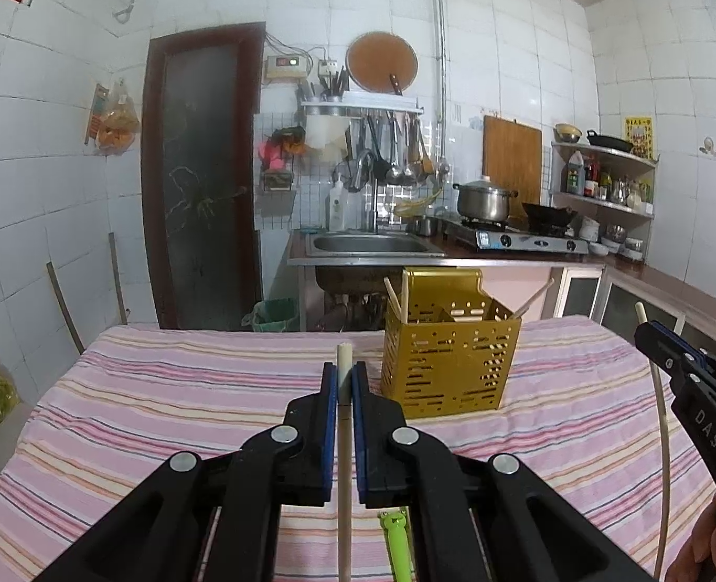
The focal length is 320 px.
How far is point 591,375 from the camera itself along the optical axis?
0.43 m

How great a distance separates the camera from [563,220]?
134.9 centimetres

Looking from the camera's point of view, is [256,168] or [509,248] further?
[256,168]

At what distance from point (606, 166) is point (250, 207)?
7.173ft

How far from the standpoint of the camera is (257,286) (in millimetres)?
1678

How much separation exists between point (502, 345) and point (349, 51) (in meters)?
1.59

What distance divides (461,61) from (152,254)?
201.9 cm

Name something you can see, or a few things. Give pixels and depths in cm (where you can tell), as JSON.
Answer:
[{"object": "pink striped tablecloth", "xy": [160, 405], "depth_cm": 33.8}, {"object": "yellow perforated utensil holder", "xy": [450, 366], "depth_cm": 35.2}, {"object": "pale wooden chopstick", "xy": [344, 515]}, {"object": "green-handled utensil", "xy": [397, 547], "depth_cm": 20.2}]

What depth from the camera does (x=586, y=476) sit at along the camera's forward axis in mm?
249

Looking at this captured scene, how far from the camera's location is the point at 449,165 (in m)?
1.57

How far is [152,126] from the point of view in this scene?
128.3 cm

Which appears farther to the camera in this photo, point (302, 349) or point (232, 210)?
point (232, 210)

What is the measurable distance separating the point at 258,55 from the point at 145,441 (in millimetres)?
1686

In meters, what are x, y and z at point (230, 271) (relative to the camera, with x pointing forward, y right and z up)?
(1.634, -0.677, 0.105)

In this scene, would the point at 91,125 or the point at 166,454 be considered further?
the point at 91,125

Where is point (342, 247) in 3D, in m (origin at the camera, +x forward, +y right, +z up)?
(1.268, -0.059, 0.171)

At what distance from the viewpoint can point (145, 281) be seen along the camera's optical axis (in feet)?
5.10

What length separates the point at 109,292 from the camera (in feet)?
4.63
